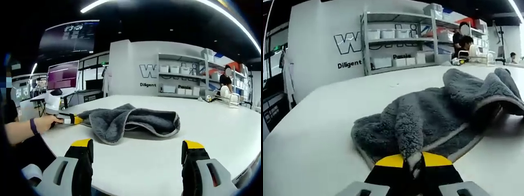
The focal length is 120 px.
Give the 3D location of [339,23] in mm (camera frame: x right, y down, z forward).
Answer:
(-1262, -1602, 2140)

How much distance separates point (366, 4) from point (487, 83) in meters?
3.141

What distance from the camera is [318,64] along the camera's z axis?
2168 millimetres

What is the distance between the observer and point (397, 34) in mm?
2298

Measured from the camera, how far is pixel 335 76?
241.2cm

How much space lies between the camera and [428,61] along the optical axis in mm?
2839

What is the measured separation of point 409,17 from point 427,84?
262.1 cm

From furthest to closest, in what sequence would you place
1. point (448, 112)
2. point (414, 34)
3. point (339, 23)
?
point (414, 34)
point (339, 23)
point (448, 112)

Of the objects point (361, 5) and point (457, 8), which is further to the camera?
point (457, 8)

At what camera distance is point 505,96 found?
100mm

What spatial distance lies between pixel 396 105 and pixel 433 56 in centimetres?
305.5

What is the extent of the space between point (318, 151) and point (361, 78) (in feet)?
2.631

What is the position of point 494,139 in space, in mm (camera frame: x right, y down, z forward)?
(129, 55, 110)

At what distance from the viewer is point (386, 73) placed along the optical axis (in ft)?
3.233

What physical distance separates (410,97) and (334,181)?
14.7cm

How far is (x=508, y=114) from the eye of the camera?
150mm

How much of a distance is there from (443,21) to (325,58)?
9.502 feet

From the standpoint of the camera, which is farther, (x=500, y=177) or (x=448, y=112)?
(x=448, y=112)

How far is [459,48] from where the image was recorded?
2.228 meters

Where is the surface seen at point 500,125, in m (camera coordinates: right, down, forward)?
(0.164, 0.043, 0.132)

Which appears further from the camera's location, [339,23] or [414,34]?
[414,34]

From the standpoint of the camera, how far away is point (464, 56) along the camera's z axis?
127.4cm

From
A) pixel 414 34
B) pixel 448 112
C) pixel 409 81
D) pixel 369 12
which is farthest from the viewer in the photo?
pixel 414 34
